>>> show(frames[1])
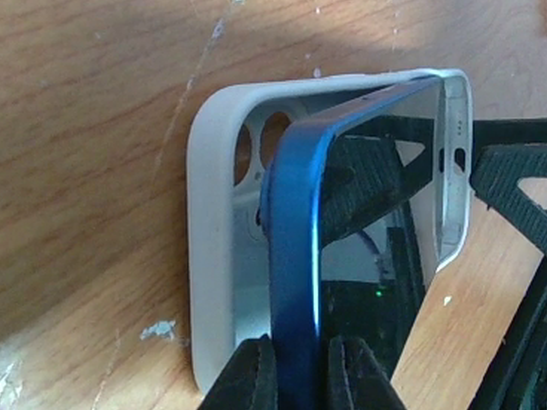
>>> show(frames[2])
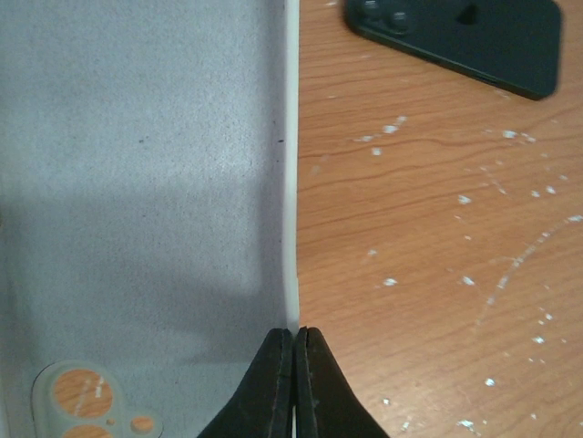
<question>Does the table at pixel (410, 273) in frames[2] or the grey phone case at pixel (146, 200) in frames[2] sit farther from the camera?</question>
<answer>The table</answer>
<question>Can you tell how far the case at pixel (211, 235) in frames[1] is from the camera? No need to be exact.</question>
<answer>Around 5 in</answer>
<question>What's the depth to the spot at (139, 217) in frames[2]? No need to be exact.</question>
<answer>Around 6 in</answer>
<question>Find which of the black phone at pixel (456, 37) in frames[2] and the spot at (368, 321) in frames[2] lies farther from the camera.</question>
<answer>The black phone at pixel (456, 37) in frames[2]</answer>
